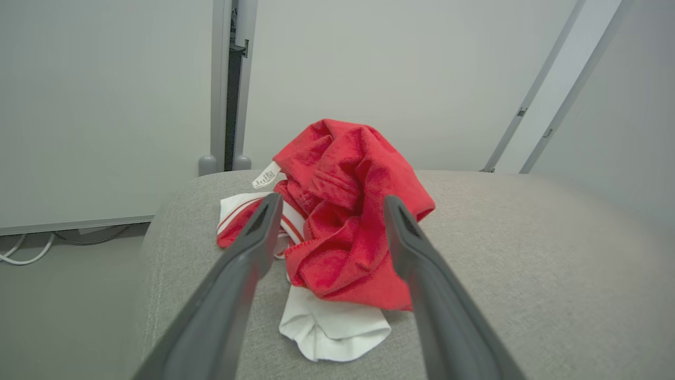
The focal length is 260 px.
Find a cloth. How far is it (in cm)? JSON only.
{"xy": [345, 168], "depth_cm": 17.3}
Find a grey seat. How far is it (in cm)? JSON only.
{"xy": [563, 268], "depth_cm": 29.7}
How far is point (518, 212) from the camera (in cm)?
40.1
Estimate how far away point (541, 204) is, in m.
0.450
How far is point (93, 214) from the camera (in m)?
0.548
